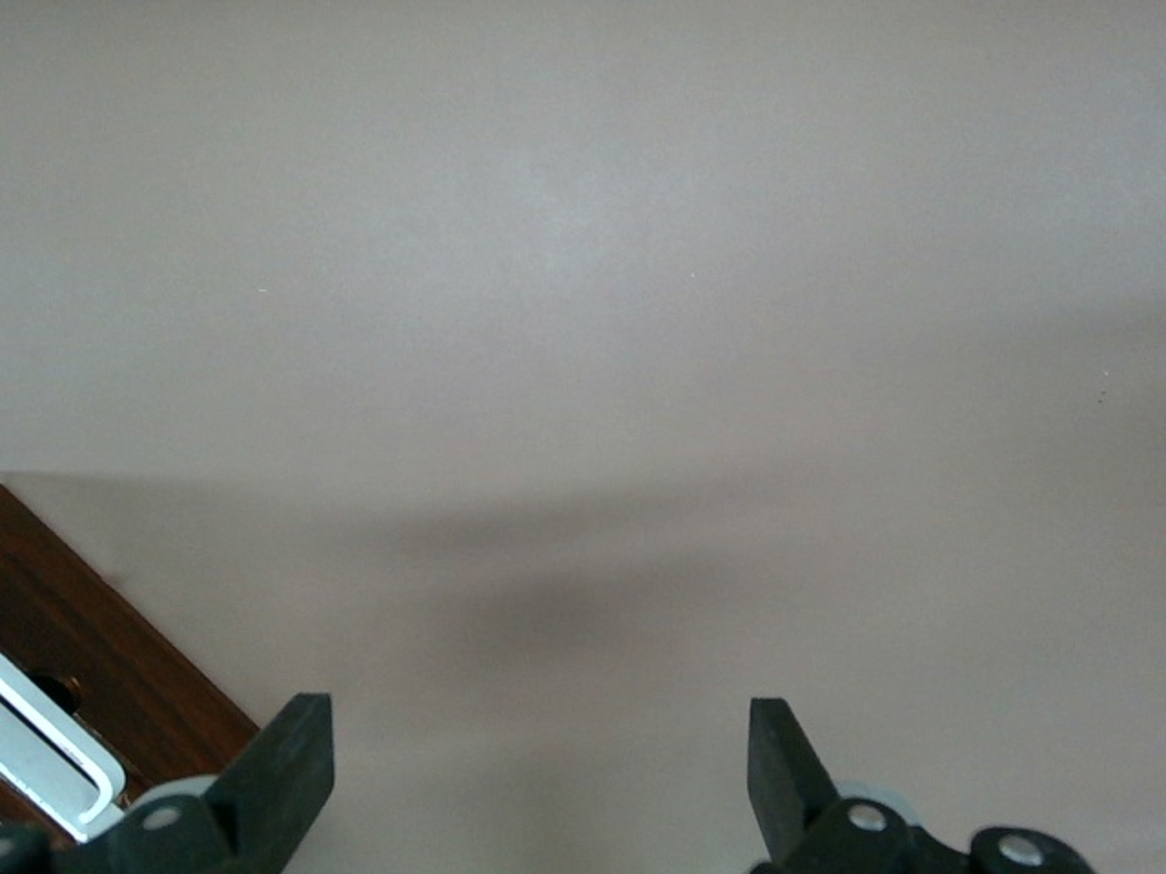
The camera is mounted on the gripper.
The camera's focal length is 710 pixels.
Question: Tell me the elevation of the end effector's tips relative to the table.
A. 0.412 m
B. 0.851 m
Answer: A

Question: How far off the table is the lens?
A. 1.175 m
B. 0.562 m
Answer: B

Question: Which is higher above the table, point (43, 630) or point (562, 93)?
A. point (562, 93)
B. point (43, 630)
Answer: B

